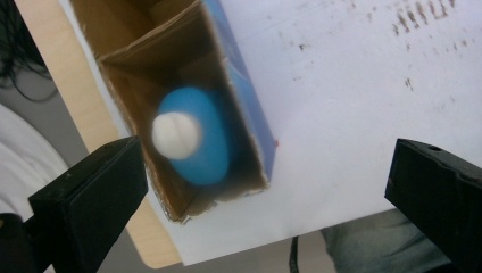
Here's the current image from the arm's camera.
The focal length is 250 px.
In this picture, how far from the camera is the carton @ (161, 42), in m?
0.217
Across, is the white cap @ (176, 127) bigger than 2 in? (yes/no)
No.
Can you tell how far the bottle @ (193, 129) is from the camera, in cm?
17.1
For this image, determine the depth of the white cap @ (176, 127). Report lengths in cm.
16.5
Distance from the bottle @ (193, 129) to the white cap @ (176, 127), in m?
0.012
